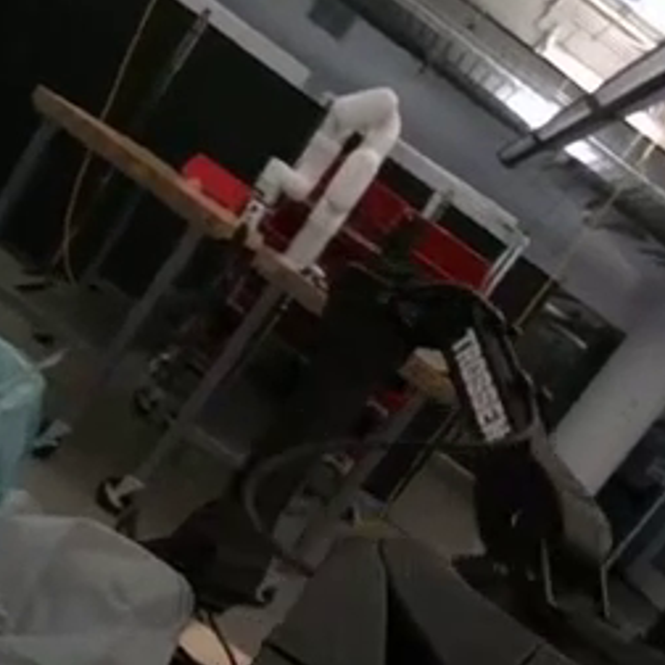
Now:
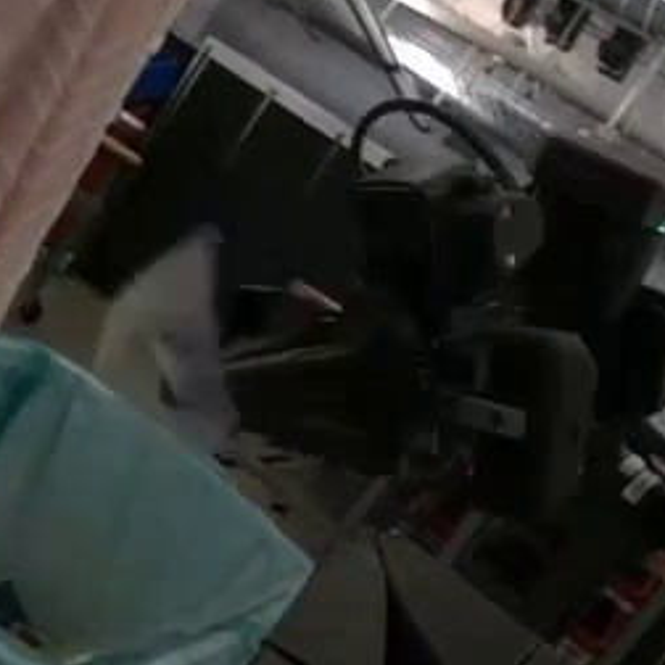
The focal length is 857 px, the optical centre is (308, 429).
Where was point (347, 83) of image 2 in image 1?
out of view
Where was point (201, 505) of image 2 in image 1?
out of view
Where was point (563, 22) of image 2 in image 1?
out of view
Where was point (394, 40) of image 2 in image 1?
out of view
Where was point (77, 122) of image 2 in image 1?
out of view
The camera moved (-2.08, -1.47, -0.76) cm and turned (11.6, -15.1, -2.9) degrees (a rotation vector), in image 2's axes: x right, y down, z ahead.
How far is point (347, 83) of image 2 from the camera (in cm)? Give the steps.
Same point in image 1: out of view, so can't triangulate
Estimated depth ~ 531.6 cm
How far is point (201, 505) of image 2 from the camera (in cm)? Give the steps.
Same point in image 1: out of view, so can't triangulate
Estimated depth ~ 40.3 cm
